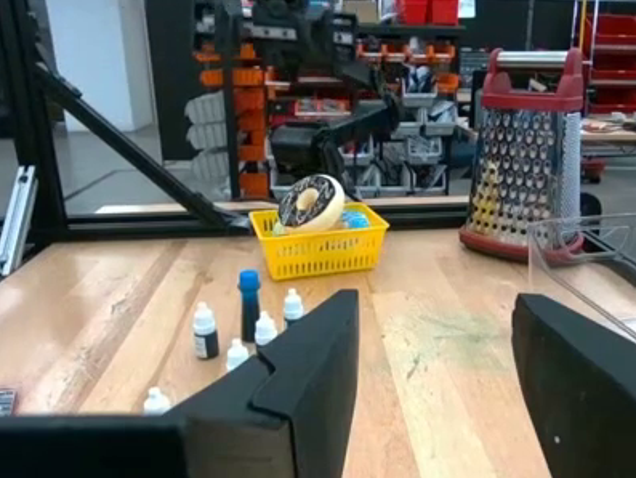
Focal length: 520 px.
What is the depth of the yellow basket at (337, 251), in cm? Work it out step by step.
Real size: about 14.3 cm
Opposite edges: (261, 246), (384, 235)
Size in pixels = sqrt((384 - 261)^2 + (246 - 235)^2) = 123 px
Distance from the camera = focal length * real size / size in pixels = 520 * 14.3 / 123 = 60.5 cm
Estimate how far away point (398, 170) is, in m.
2.385
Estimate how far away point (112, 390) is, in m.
0.400
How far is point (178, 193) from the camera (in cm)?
72.1
